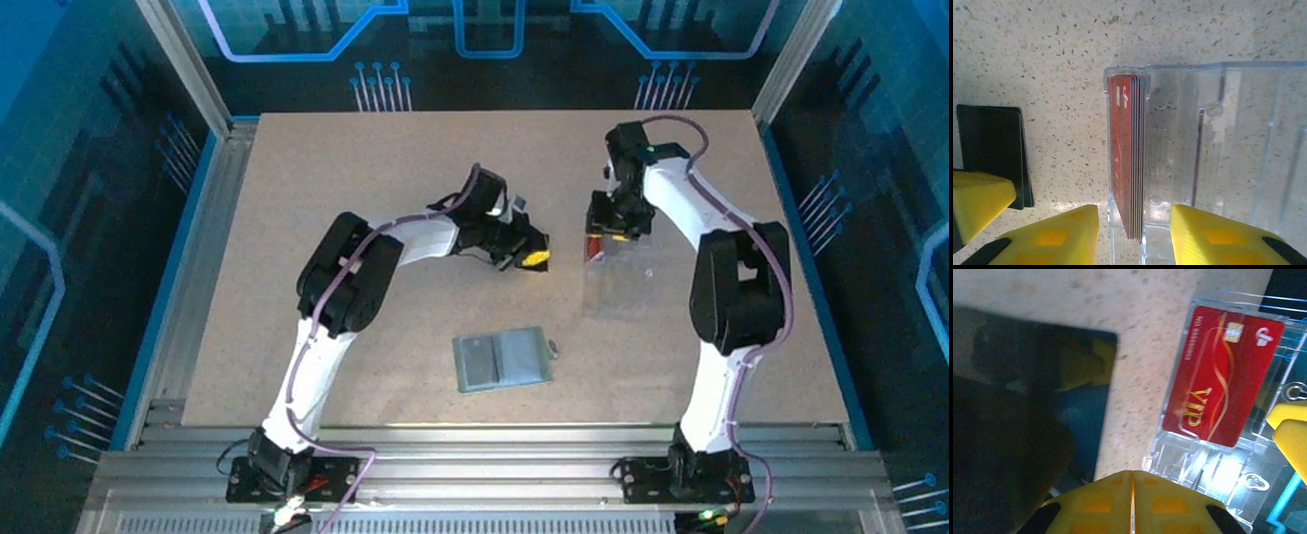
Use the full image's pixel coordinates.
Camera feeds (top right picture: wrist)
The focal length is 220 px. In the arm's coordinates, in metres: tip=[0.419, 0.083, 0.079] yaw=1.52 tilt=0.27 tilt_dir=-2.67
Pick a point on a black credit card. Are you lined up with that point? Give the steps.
Black credit card: pixel (992, 146)
Spot straight below the gripper: (1137, 196)
Gap right in the image ≈ -0.124 m
Gap up in the image ≈ 0.007 m
Image right, in the arm's axes = (cos(yaw), sin(yaw)) = (cos(1.52), sin(1.52)) = (0.051, 0.999)
Image up, in the arm's axes = (-sin(yaw), cos(yaw)) = (-0.999, 0.051)
Move = gap right × image right + gap up × image up = -0.124 × (0.051, 0.999) + 0.007 × (-0.999, 0.051) = (-0.013, -0.124) m
New position = tip + move = (0.419, 0.083) + (-0.013, -0.124) = (0.406, -0.041) m
Length of the move = √((-0.013)² + (-0.124)²) = 0.125 m
Lined up (within 0.02 m)? 0.125 ≥ 0.02, so no
